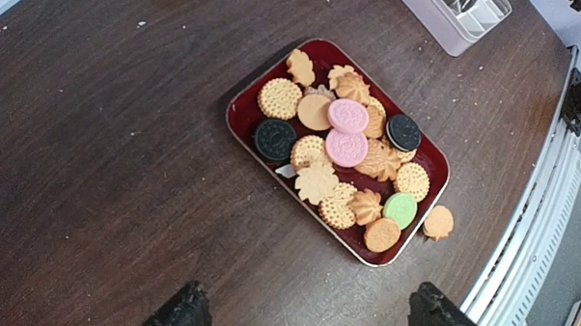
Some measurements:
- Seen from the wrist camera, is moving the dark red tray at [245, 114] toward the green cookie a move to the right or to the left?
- right
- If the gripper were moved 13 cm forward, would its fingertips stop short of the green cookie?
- yes
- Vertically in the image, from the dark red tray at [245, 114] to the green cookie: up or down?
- down
